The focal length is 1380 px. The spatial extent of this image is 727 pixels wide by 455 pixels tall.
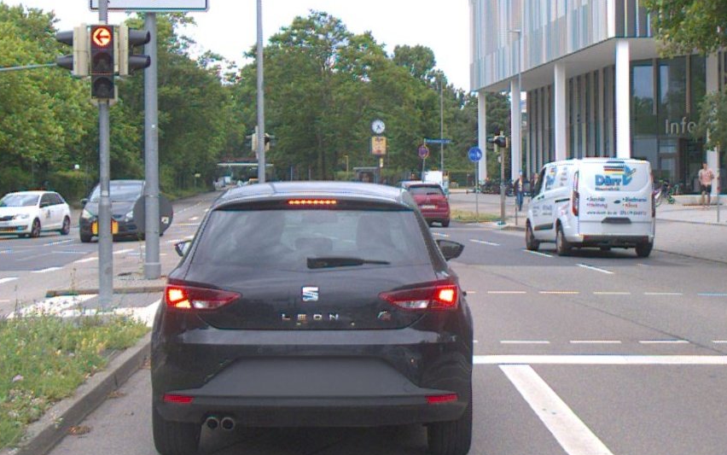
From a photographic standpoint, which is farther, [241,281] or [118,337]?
[118,337]

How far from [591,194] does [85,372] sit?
64.3ft

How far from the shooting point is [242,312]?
22.7 ft

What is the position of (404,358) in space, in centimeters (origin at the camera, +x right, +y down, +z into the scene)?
(21, 61, 682)

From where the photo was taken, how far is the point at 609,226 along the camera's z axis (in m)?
28.0

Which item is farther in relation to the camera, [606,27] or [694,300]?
[606,27]

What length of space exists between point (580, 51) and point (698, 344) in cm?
6727

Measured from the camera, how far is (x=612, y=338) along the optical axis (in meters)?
12.9

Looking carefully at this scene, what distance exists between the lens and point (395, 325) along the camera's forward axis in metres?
7.08

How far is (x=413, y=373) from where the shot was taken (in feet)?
22.6

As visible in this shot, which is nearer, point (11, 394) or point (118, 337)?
point (11, 394)

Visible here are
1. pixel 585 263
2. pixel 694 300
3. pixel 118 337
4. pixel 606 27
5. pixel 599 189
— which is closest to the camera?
pixel 118 337

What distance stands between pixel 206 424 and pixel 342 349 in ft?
2.94

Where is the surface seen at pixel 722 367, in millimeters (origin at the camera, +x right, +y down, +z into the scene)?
(2850, 1060, 10983)

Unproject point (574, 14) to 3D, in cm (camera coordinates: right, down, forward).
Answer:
(1191, -1138, 7716)

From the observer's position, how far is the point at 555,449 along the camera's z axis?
25.4 ft

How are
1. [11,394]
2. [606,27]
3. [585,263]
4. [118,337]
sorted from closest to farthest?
[11,394]
[118,337]
[585,263]
[606,27]

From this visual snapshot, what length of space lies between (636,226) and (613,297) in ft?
33.9

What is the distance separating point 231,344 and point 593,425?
278 cm

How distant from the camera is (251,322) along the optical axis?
6.85m

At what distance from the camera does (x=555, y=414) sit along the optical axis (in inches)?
350

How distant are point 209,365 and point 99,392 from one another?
2391 mm

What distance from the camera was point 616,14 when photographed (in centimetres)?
7019
